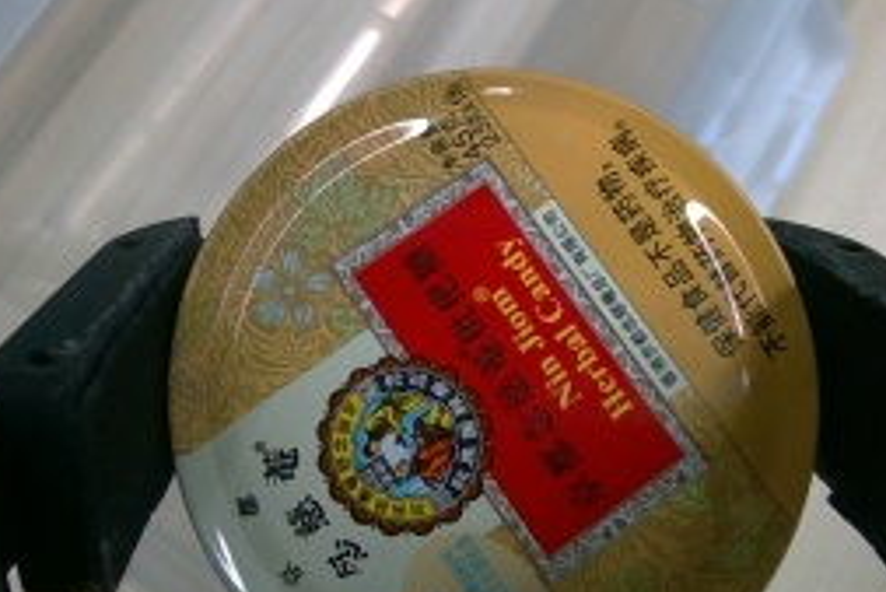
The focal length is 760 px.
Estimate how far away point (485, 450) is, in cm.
7.6
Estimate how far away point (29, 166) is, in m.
0.26
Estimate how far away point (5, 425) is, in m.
0.07
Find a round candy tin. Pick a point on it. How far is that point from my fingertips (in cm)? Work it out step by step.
Where the fingertips would meet: pixel (474, 268), depth ≈ 11.4 cm
Round candy tin: pixel (495, 373), depth ≈ 7.7 cm
Forward = object depth - fingertip depth = 7.7 - 11.4 = -3.7 cm
Right of the fingertips ≈ -0.1 cm
Down from the fingertips ≈ 0.8 cm
Distance = sqrt(forward^2 + right^2 + down^2) = sqrt((-3.7)^2 + (-0.1)^2 + 0.8^2) = 3.8 cm
